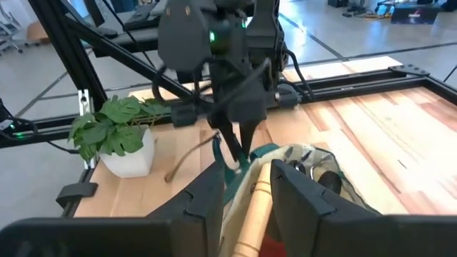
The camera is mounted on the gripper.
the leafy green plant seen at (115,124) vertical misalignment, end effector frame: 0.052 m down
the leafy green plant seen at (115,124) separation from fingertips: 0.276 m
